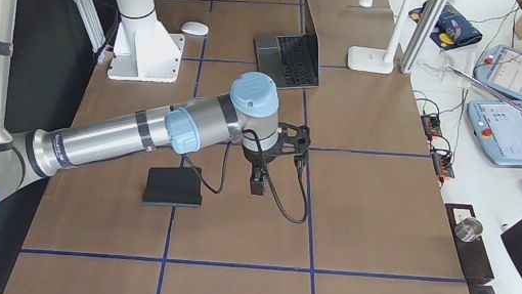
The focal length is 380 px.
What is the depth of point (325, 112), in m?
1.33
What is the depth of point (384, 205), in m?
1.12
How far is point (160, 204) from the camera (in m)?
1.12
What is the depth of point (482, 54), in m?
1.63
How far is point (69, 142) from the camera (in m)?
0.72
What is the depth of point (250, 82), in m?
0.61
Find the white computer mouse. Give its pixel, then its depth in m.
(194, 28), 1.565 m
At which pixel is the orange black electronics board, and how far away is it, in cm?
(442, 160), 128.9 cm
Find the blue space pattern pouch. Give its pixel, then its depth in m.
(451, 28), 1.724 m
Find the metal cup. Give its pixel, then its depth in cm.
(470, 228), 108.6 cm
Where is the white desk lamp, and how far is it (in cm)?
(370, 59), 144.7 cm
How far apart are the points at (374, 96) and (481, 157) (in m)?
0.43
